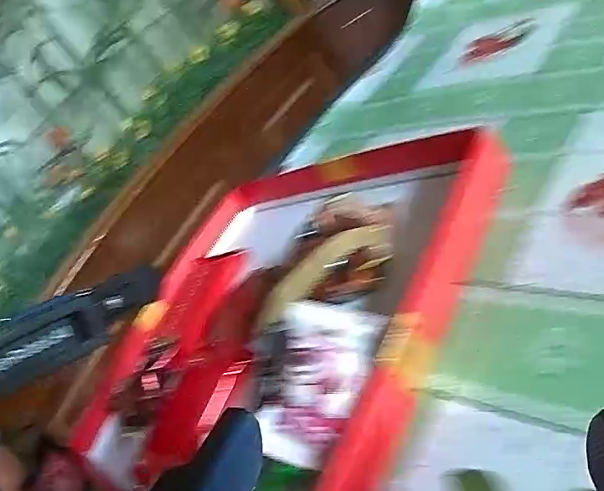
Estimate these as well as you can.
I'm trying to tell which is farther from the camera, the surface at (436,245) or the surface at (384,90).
The surface at (384,90)
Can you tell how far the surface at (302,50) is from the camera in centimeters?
137.0 centimetres
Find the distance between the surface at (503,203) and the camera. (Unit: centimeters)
26.3 centimetres
